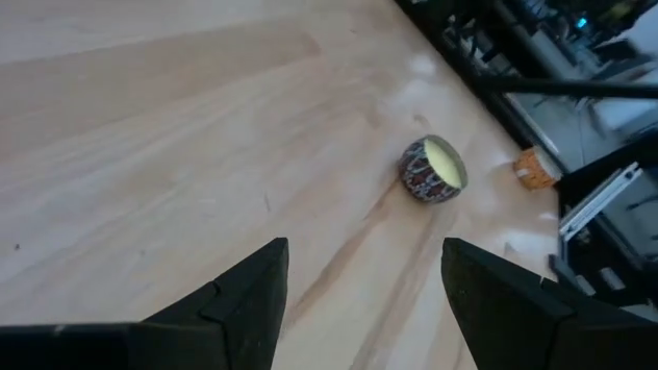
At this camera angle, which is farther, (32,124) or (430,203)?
(430,203)

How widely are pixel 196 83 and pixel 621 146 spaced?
0.597 m

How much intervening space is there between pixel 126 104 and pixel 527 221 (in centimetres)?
44.6

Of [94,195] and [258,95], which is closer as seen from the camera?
[94,195]

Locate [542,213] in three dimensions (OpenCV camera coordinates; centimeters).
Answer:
(30.2, 4.0, 47.0)

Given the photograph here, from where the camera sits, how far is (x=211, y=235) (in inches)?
7.21

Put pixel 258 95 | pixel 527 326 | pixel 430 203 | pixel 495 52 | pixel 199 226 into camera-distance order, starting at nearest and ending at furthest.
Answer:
pixel 527 326, pixel 199 226, pixel 258 95, pixel 430 203, pixel 495 52

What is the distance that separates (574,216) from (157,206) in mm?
546

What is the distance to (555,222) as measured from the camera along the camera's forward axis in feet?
1.578

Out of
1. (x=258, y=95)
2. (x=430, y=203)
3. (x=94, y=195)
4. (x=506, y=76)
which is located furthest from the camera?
(x=506, y=76)

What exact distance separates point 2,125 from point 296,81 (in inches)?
7.66

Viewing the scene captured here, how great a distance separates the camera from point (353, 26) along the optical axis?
1.354ft

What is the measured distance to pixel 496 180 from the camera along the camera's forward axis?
1.416 ft

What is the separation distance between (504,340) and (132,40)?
253 mm

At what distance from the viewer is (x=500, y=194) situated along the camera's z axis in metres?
0.418

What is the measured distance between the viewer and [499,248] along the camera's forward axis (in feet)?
1.152

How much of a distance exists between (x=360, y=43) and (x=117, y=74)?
280 millimetres

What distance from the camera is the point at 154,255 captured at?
0.162 metres

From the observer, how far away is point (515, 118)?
0.551m

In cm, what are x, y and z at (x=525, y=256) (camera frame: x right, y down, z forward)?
(22.1, 8.1, 37.5)

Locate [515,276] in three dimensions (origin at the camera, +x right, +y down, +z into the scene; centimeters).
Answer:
(4.2, 2.1, 7.5)

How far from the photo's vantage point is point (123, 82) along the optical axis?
198 millimetres

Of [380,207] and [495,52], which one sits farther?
[495,52]
